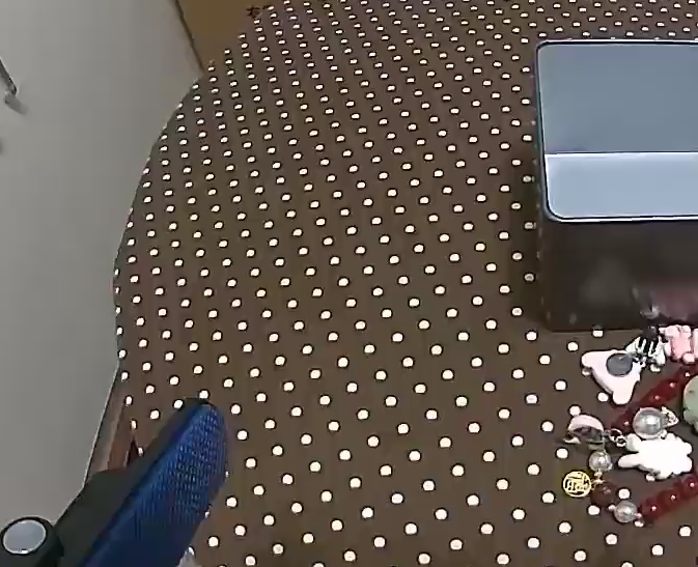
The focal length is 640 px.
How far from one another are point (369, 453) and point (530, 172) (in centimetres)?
15.1

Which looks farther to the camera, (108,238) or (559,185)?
(108,238)

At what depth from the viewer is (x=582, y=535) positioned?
200mm

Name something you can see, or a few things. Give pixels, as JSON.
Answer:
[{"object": "red strand", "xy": [666, 500]}]

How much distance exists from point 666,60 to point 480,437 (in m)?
0.17

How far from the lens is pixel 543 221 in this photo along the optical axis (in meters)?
0.20

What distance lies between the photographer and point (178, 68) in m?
1.22

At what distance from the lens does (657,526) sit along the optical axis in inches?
7.63

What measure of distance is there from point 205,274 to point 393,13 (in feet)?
0.70

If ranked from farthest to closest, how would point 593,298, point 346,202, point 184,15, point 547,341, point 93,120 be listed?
point 184,15, point 93,120, point 346,202, point 547,341, point 593,298

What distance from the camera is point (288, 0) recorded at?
0.43m

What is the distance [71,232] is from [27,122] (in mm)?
192

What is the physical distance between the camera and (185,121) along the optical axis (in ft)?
1.22

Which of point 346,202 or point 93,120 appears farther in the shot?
point 93,120

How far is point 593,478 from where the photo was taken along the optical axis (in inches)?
8.25

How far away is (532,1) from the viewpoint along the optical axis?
0.37m

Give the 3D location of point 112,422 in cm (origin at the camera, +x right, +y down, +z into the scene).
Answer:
(-42.0, 24.3, 105.6)

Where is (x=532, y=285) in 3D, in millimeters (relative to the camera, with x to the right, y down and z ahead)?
(76, 1, 259)
